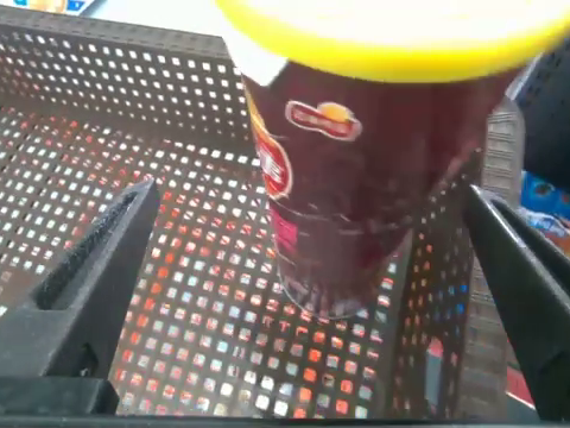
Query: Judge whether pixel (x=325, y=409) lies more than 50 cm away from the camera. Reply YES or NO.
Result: NO
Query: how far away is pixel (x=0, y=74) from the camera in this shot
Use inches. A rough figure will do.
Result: 13 in.
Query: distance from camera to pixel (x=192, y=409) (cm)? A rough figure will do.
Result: Roughly 23 cm from the viewpoint.
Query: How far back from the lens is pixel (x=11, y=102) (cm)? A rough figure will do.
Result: 36 cm or so.
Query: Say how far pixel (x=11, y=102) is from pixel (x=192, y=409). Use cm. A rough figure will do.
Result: My estimate is 33 cm.
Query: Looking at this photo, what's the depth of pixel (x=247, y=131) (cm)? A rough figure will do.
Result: 30 cm from the camera.
